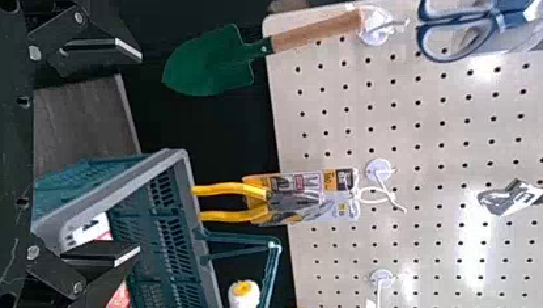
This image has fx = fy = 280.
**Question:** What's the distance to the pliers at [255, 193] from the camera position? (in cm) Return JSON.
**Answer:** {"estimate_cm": 34.3}

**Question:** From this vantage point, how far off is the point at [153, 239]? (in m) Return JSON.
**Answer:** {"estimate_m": 0.424}

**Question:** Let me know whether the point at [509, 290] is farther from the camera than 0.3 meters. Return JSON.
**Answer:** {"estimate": true}

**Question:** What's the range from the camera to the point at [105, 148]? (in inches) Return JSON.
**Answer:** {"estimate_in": 17.1}

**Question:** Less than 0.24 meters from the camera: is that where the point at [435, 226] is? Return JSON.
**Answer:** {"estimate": false}

